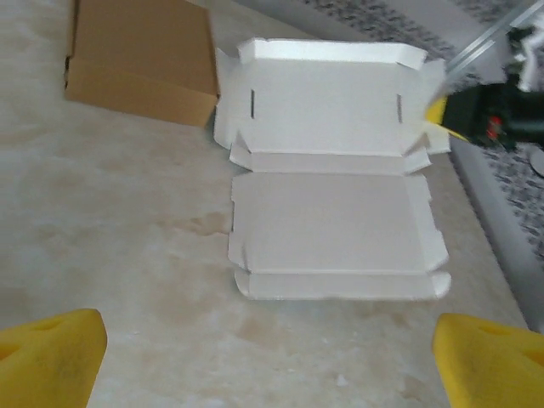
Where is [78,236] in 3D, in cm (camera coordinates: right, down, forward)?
(-16.1, 2.6, 28.5)

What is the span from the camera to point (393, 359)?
39.9 centimetres

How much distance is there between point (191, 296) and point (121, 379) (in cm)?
8.6

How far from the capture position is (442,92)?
42.0 cm

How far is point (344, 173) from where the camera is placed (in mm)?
420

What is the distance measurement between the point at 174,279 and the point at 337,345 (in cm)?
19.3

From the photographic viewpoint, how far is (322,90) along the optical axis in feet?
1.44

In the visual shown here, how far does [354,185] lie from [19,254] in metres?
0.34

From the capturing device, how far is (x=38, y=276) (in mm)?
257

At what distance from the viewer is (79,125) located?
0.33m

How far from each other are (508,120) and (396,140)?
0.12 m

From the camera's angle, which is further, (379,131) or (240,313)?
(379,131)

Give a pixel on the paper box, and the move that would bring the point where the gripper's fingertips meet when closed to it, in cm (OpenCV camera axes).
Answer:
(331, 212), offset (7.6, -2.7, 30.1)

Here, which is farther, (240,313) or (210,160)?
(210,160)

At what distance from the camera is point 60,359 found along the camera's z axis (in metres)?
0.08

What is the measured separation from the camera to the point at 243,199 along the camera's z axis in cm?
39.2

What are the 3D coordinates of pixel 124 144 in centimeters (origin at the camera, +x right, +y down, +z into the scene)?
(-14.7, -6.5, 34.6)

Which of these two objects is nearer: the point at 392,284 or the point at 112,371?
the point at 112,371
